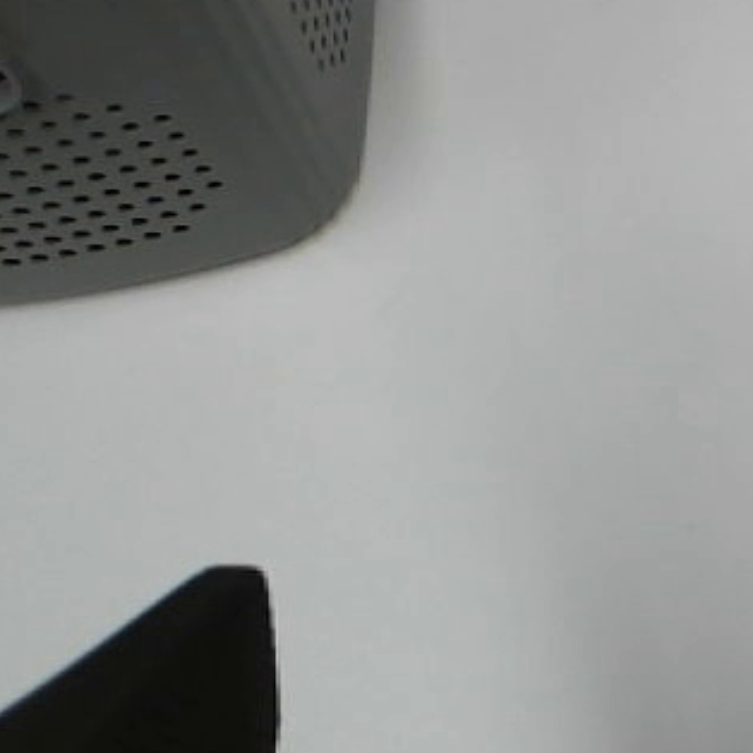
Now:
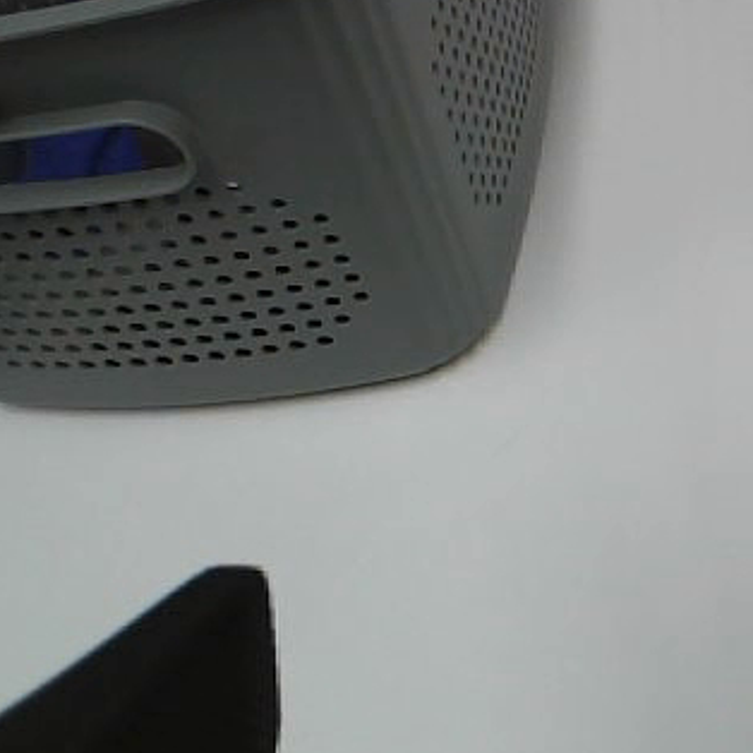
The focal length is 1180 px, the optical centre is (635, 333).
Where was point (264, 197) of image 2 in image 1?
[99, 104]
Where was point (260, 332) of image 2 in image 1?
[111, 227]
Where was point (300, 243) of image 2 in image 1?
[144, 143]
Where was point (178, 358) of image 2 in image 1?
[27, 259]
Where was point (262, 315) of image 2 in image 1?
[112, 212]
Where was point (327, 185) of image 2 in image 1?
[167, 87]
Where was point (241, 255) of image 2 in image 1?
[81, 160]
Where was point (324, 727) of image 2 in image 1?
hidden
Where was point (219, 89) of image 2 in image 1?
[36, 8]
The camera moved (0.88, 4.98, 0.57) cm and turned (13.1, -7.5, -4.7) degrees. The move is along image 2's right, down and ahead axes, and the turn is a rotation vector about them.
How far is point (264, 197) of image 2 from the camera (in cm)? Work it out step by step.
Same point in image 1: (99, 104)
Lens distortion: small
Corrected for the turn = (99, 104) rotated by (-13.1, 7.5, 4.7) degrees = (293, 347)
Shift in y = 347 - 197 = 150 px
Pixels from centre = 347 - 333 = 14 px
Depth = (focal length * move down - pixels from centre * move ahead) / shift = (1180 * 4.98 - 14 * 0.57) / 150 = (5876.4 - 7.98) / 150 = 5868.42 / 150 = 39.1 cm
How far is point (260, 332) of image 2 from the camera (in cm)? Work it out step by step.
Same point in image 1: (111, 227)
Lens distortion: small
Corrected for the turn = (111, 227) rotated by (-13.1, 7.5, 4.7) degrees = (285, 462)
Shift in y = 462 - 332 = 130 px
Pixels from centre = 462 - 333 = 129 px
Depth = (focal length * move down - pixels from centre * move ahead) / shift = (1180 * 4.98 - 129 * 0.57) / 130 = (5876.4 - 73.53) / 130 = 5802.87 / 130 = 44.6 cm
